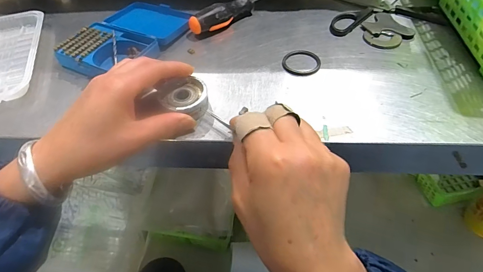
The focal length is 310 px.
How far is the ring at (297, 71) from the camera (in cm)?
34.9
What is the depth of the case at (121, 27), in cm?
38.5
